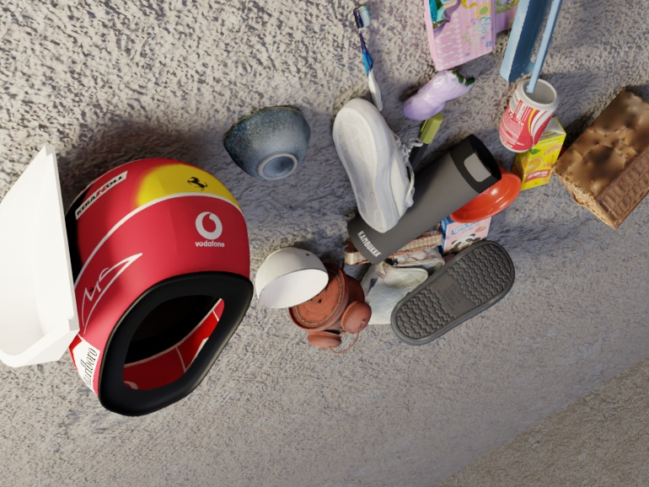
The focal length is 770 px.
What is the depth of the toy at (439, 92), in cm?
102.0
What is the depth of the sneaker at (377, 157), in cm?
105.3
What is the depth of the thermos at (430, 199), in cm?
118.6
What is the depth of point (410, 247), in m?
1.273
